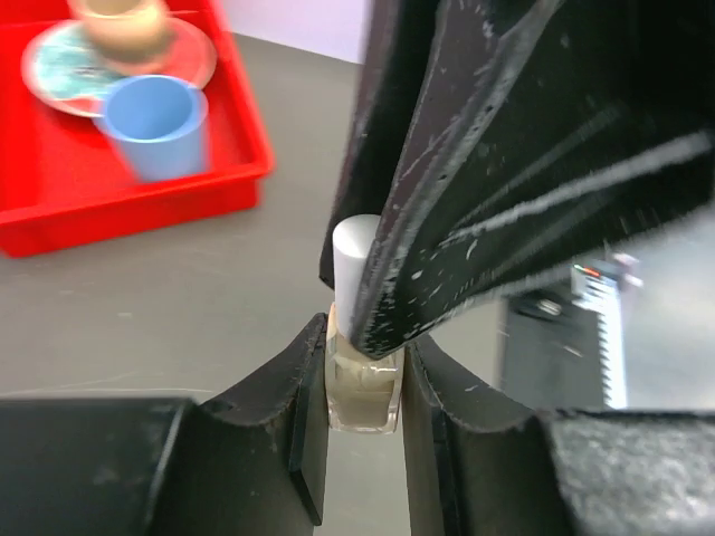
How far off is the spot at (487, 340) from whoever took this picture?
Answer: Roughly 46.2 centimeters.
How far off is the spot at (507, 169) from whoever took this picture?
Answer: Roughly 7.6 centimeters.
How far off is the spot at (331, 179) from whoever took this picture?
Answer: Roughly 54.8 centimeters.
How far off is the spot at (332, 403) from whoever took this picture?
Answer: Roughly 11.5 centimeters.
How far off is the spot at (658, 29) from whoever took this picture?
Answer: Roughly 6.2 centimeters.
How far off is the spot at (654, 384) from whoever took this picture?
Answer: Roughly 45.5 centimeters.
